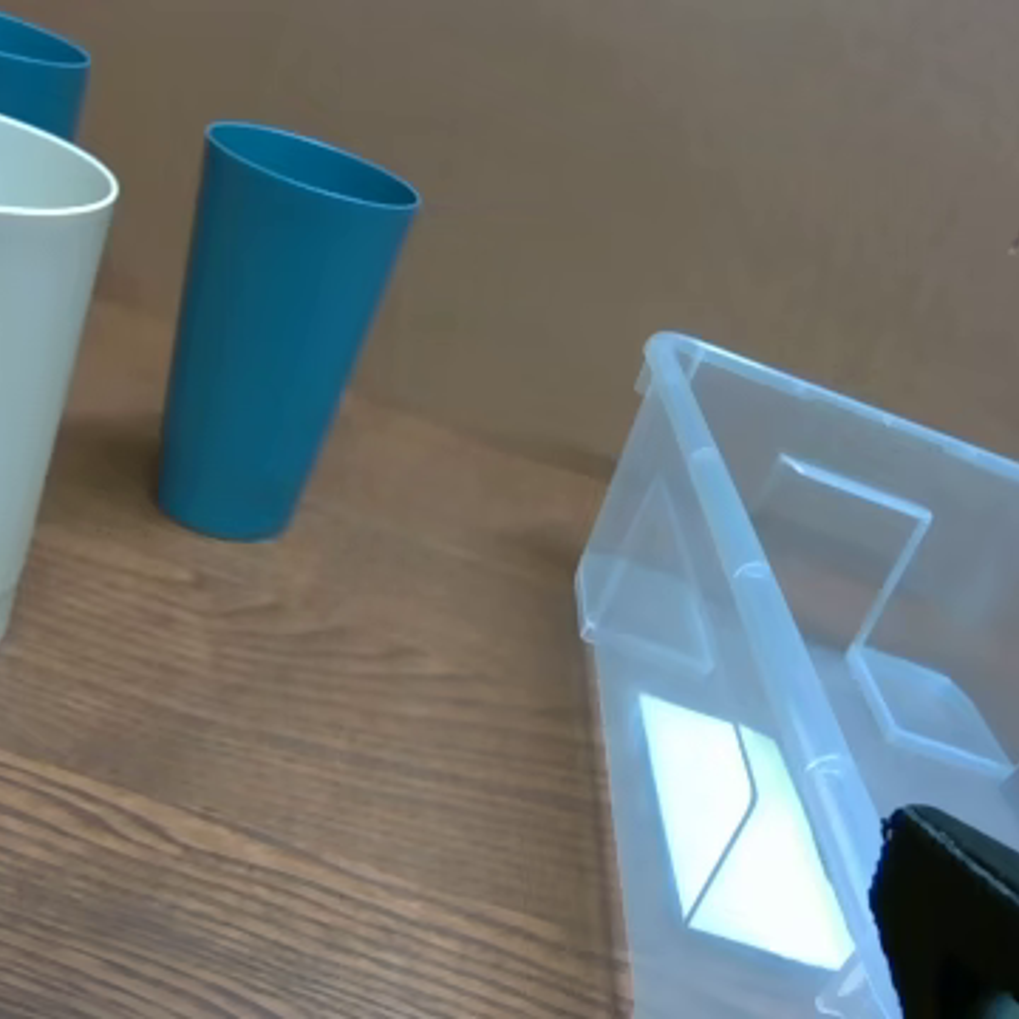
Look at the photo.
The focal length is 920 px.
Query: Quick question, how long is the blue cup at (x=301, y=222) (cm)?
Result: 18.0 cm.
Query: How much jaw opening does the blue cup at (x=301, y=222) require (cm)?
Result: 7.4 cm.
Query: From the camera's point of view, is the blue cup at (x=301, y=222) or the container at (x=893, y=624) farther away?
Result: The container.
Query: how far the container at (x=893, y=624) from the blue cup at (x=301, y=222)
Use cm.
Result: 39.2 cm.
